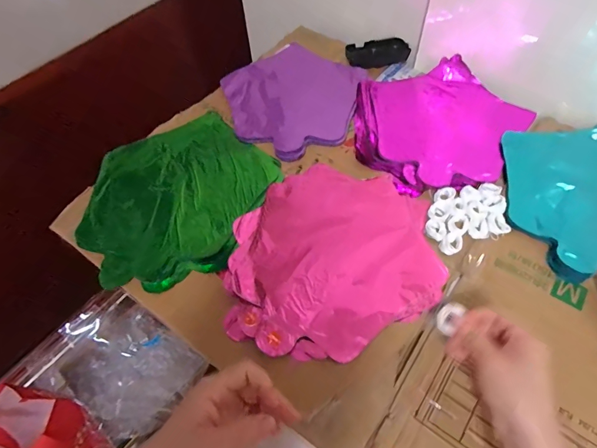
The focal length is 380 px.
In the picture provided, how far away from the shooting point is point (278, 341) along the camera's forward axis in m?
0.400

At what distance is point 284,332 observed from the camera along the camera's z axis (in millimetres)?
409

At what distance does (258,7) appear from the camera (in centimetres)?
96.3

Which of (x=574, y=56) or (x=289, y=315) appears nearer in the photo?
(x=289, y=315)

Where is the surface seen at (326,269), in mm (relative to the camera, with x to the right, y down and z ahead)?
(33, 53, 443)

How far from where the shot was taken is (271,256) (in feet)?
1.508

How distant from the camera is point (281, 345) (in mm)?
406

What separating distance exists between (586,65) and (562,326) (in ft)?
1.397

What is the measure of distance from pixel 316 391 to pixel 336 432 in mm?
43

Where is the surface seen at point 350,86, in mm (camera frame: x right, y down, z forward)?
(86, -228, 633)

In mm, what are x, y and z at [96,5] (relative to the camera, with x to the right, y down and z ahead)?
(-445, -481, 834)

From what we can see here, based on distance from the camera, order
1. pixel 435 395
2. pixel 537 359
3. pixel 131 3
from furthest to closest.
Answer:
pixel 131 3, pixel 435 395, pixel 537 359

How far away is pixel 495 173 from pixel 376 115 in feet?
0.626

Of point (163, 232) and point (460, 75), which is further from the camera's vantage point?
point (460, 75)

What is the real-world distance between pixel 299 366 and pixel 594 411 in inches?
11.37

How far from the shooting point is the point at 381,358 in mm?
402

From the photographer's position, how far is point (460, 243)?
46.3 cm

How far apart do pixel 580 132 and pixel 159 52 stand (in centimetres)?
85.8

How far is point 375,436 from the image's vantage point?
14.54 inches

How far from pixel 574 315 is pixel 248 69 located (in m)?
0.591

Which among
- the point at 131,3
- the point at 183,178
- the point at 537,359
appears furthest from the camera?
the point at 131,3

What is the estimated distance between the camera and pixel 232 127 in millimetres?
603

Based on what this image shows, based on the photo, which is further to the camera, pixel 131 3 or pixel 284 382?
pixel 131 3
